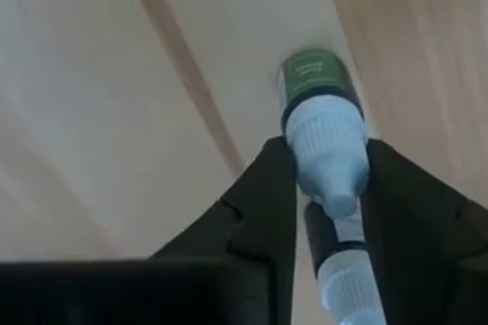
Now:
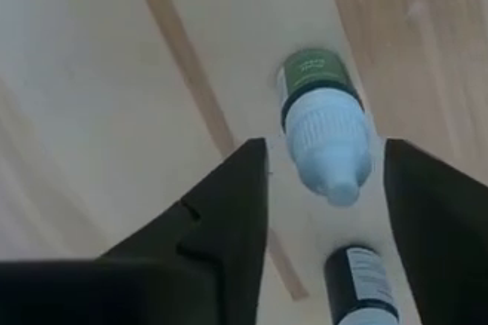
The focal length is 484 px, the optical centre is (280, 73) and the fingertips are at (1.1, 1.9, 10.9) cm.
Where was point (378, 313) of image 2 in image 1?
[358, 255]
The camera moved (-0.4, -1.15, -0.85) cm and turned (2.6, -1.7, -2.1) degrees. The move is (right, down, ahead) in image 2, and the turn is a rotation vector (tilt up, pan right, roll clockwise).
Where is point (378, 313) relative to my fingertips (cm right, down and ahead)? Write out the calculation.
Match in image 1: (358, 255)
Lens distortion: small
With the camera's turn undone = (358, 255) rotated by (-2.6, 1.7, 2.1) degrees = (367, 285)
Disparity in y = 285 - 313 = -28 px
Pixels from centre = 285 - 73 = 212 px
Depth = (focal length * move down - pixels from centre * move ahead) / disparity = (484 * (-1.15) - 212 * (-0.85)) / (-28) = (-556.6 - (-180.2)) / (-28) = -376.4 / (-28) = 13.4 cm
Right of the camera = (x - centre x) * depth / focal length = (378 - 280) * 13.4 / 484 = 2.7 cm
Down from the camera = (y - centre y) * depth / focal length = (313 - 73) * 13.4 / 484 = 6.6 cm
From the fingertips = (right, down, depth) - fingertips = (2.7, 6.6, 13.4) - (1.1, 1.9, 10.9) = (1.6, 4.7, 2.5) cm
Would the fingertips close on that exact spot? no
